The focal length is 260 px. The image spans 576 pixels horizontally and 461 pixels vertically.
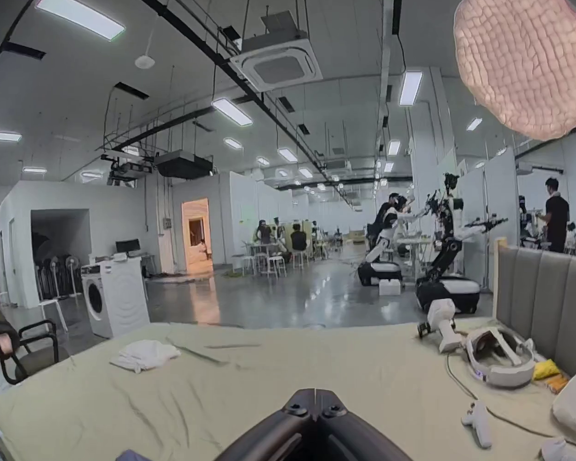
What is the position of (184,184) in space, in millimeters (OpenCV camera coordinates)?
(-3328, -1553, 8038)

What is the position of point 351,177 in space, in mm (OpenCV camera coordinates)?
(2006, -1758, 8268)

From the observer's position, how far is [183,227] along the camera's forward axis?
311.75 inches

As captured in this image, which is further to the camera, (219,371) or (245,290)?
(245,290)

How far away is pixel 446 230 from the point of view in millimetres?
2454

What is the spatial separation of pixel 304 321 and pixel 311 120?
7587 mm

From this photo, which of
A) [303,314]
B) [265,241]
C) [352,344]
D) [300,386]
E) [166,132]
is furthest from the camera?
[166,132]

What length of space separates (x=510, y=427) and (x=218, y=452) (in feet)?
2.159

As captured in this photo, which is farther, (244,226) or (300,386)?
(244,226)

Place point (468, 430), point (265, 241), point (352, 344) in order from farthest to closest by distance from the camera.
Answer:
point (265, 241) → point (352, 344) → point (468, 430)

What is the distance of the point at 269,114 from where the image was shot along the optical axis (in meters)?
5.430

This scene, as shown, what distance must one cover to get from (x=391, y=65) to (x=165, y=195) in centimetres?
761.3

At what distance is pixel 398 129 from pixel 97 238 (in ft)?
30.118

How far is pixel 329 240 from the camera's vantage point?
7574 mm

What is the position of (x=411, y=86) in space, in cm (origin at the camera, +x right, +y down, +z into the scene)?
(200.2, -259.1, 379.2)

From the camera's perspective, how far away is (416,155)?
5.806 metres

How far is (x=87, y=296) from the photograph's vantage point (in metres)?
2.454

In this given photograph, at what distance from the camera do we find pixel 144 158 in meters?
6.986

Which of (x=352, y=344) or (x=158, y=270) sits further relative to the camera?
(x=158, y=270)

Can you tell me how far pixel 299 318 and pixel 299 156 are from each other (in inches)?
257.97

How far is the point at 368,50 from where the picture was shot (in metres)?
5.092

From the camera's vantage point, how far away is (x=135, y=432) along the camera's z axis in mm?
449

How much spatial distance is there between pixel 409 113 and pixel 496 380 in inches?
269.82
